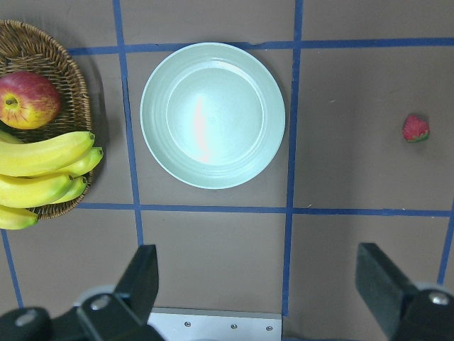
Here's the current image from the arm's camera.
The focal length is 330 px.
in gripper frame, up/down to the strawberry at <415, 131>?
3.1 cm up.

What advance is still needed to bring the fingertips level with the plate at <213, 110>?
Approximately 32.3 cm.

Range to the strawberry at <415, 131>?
Approximately 43.1 cm.

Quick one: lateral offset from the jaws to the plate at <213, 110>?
4.6 cm to the left.

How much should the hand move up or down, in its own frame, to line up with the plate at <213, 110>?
5.6 cm up.

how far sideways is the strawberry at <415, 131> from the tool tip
22.0 cm to the right.

